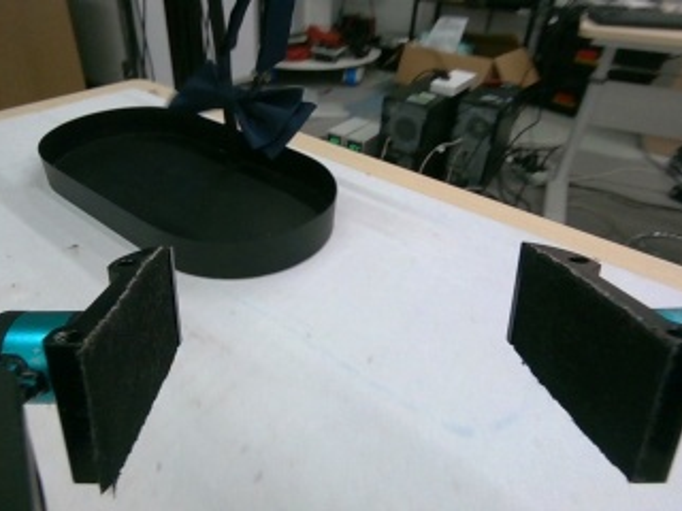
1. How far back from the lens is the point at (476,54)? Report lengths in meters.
2.447 meters
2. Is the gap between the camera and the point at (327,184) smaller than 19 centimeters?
no
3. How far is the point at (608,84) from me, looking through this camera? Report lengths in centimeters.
160.9 centimeters
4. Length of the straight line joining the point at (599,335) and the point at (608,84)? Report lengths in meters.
1.834 meters
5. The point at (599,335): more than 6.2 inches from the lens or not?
no
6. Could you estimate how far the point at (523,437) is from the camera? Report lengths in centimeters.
23.1 centimeters
